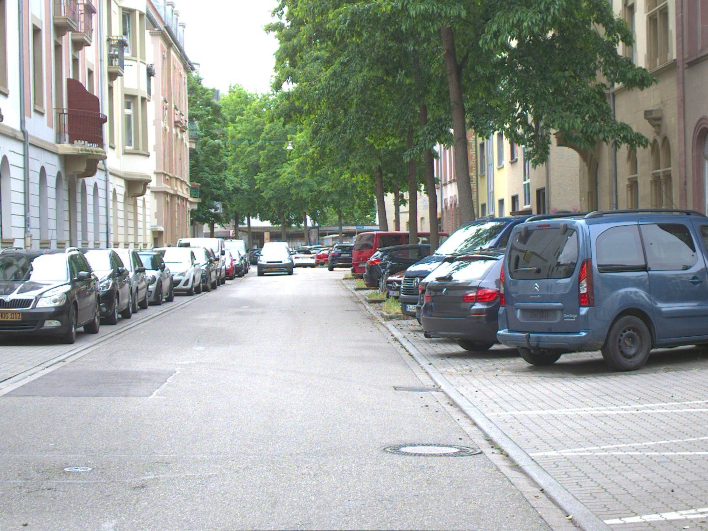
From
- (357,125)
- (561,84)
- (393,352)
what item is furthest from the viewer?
(357,125)

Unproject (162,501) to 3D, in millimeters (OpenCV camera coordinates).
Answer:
(-1168, 1429, 9250)

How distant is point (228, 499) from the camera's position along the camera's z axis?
30.9 feet

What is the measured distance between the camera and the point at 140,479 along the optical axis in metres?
10.2

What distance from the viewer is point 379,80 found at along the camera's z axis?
4022 cm

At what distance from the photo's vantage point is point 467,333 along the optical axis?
20.3 meters

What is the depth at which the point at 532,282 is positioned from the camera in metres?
17.8

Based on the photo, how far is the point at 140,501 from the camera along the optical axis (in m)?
9.32

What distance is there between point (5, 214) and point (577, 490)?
24.9m

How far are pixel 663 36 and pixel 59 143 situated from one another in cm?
1594

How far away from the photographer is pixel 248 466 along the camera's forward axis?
10.7 m

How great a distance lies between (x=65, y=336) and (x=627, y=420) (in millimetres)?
11729

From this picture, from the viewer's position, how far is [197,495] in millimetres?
9510

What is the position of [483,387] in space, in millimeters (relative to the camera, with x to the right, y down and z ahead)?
(1480, 1383, 17297)

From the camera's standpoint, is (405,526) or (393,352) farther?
(393,352)

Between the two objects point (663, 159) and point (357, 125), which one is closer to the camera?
point (663, 159)

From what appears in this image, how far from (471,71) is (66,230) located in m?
13.4

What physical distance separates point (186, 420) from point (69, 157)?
2863cm

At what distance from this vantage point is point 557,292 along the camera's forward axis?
1749cm

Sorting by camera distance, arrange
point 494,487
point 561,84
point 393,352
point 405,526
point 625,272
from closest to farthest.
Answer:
point 405,526 → point 494,487 → point 625,272 → point 393,352 → point 561,84

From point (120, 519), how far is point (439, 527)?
1814 mm

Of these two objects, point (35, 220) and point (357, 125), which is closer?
point (35, 220)

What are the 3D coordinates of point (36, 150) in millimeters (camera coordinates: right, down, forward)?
(-7700, -2760, 36613)
